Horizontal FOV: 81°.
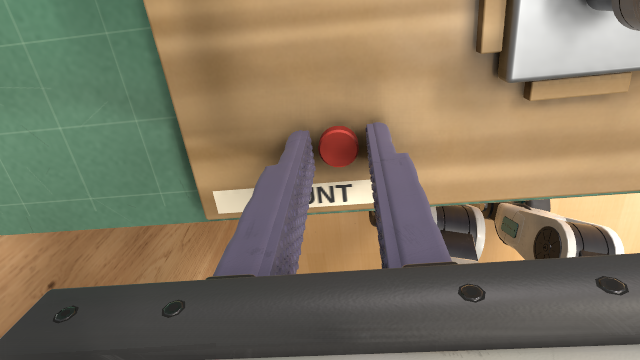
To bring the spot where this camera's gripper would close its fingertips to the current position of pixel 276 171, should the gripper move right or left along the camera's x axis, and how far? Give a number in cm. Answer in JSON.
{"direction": "left", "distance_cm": 2.9}

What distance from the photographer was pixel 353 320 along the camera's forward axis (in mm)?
67

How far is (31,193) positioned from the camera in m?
0.25

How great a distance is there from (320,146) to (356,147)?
0.064 ft

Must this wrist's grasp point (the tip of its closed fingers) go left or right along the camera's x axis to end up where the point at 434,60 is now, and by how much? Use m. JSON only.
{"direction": "right", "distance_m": 0.047}

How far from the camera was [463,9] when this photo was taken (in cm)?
17.7

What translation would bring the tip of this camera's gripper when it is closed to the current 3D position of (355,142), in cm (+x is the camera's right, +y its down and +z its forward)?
(0.8, -0.2, -0.7)

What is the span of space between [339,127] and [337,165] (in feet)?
0.07

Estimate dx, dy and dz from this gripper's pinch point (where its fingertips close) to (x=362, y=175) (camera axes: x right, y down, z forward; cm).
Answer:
(1.4, 1.6, 1.2)

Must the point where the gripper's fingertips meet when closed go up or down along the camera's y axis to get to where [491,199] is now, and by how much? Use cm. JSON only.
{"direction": "down", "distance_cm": 3.0}

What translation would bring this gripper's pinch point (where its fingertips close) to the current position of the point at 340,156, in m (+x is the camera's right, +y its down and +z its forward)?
(0.000, 0.005, -0.003)

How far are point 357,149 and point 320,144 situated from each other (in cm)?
2.0

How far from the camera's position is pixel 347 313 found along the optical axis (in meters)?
0.07

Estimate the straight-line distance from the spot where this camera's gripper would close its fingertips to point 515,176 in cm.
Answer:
10.2

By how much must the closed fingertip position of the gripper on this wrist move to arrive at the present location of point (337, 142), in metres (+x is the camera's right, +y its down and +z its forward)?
(-0.002, -0.002, -0.006)

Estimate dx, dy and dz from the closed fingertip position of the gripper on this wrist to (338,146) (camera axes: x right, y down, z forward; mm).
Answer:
(-1, 0, -5)

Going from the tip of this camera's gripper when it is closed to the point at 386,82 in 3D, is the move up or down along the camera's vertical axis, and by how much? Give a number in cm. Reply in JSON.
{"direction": "up", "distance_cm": 3.3}

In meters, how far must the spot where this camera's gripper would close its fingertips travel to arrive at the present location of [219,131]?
0.07

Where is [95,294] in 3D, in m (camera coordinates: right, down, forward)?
(-0.050, 0.026, 0.083)

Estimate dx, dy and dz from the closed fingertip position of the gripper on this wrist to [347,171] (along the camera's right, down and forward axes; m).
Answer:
(0.005, 0.013, 0.011)
